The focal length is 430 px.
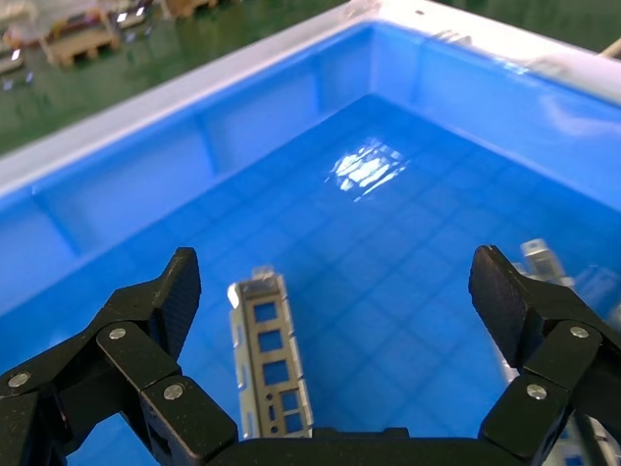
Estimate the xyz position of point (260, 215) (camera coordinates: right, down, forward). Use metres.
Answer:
(-0.040, -0.014, 0.346)

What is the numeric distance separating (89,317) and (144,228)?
0.271ft

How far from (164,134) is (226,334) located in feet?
0.49

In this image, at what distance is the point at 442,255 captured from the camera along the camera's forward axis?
31.2 centimetres

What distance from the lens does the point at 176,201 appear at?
1.146 feet

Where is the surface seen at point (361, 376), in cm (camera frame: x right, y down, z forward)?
(3.1, 8.6, 25.5)

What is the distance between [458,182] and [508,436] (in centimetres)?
31.4

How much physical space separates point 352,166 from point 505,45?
0.29 metres

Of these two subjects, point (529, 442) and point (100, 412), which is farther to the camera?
point (100, 412)

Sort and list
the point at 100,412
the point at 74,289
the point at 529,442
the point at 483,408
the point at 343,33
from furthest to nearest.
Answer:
the point at 343,33 → the point at 74,289 → the point at 483,408 → the point at 100,412 → the point at 529,442

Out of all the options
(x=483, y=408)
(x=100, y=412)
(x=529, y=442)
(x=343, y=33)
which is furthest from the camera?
(x=343, y=33)

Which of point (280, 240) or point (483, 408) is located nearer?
point (483, 408)

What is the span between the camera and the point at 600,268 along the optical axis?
294 mm

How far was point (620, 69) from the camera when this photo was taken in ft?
1.47

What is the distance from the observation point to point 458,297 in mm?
287

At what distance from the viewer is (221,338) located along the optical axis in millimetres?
276

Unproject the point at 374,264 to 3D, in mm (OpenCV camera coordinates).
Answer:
(46, 23, 310)

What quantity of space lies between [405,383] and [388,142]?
23.2 centimetres

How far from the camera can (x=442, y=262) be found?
1.011 ft

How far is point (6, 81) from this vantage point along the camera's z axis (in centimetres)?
317.7

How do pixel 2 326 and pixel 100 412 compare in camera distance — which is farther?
pixel 2 326

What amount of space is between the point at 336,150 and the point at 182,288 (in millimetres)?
285

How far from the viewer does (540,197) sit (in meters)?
0.35
